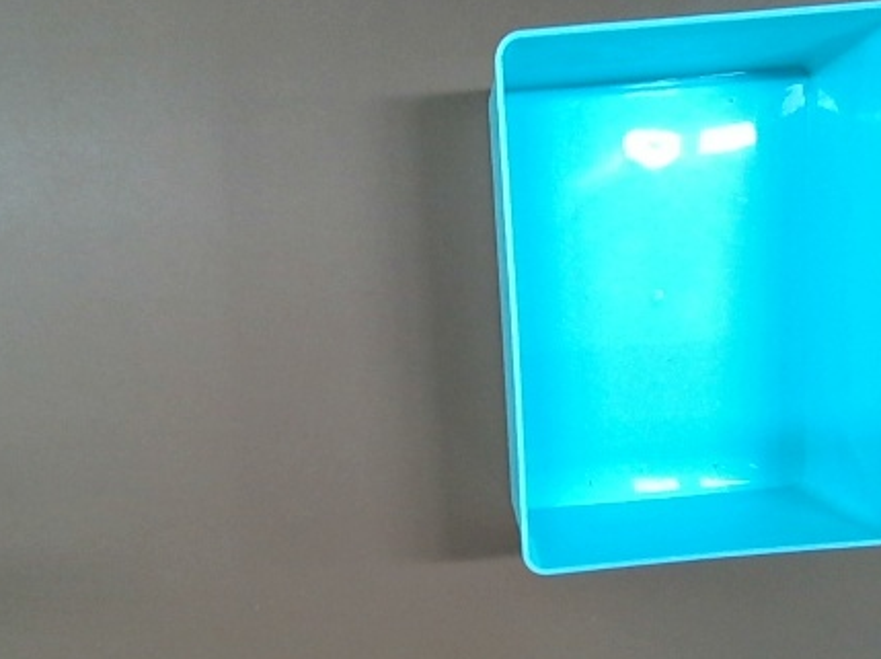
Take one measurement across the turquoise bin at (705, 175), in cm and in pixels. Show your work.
Real size ≈ 32.2 cm
Edges: (704, 17), (733, 554)
Size in the image = sqrt((733 - 704)^2 + (554 - 17)^2) = 538 px
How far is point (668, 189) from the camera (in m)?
0.552
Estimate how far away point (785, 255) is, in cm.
56.1
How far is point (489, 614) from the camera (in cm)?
61.1
